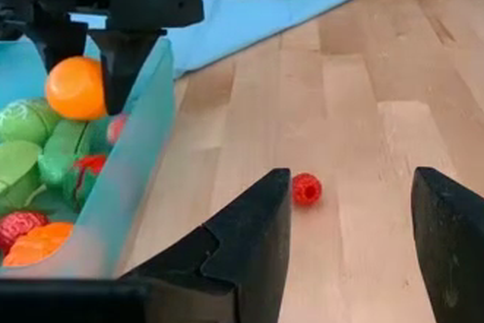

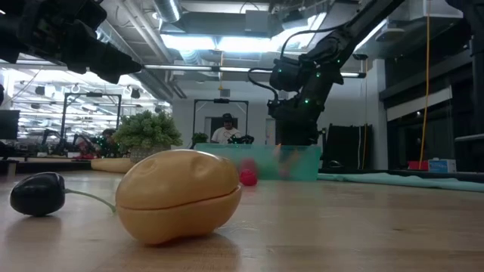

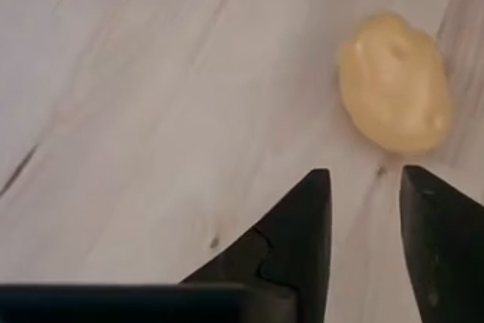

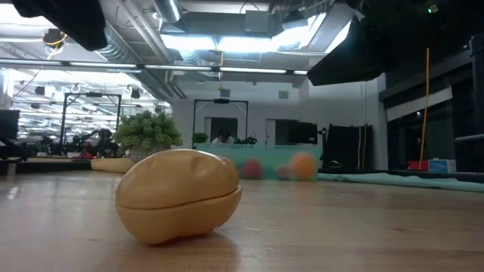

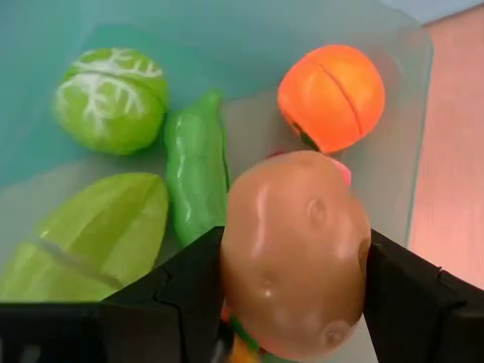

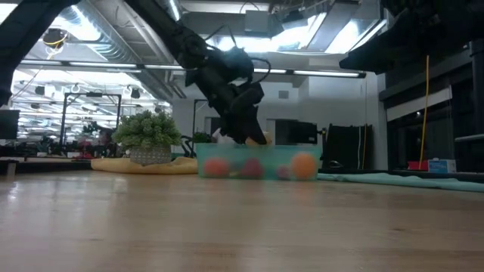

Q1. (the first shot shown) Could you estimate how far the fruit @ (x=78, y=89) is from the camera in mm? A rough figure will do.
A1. 352 mm

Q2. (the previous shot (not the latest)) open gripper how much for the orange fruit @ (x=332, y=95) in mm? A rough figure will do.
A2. 47 mm

